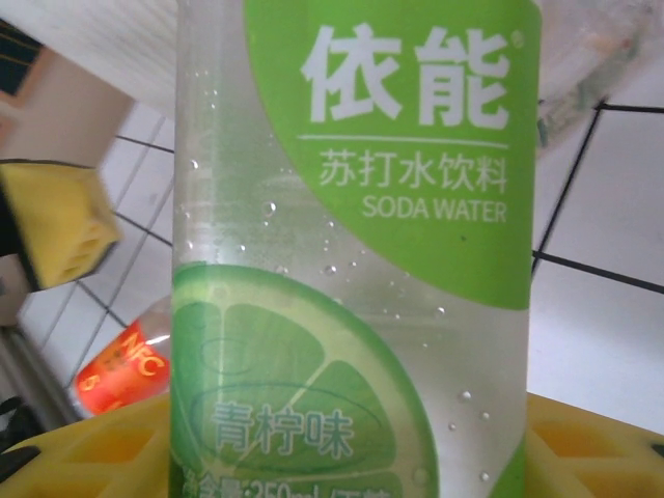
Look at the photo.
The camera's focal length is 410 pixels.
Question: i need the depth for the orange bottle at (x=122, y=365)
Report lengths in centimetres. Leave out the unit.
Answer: 31.8

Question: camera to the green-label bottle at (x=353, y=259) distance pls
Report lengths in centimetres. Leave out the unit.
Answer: 5.2

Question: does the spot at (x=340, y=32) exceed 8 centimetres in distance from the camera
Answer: No

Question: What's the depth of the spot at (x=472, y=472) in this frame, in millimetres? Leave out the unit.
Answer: 53

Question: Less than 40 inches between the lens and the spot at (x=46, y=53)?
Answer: Yes

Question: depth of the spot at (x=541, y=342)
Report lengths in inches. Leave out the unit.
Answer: 8.8

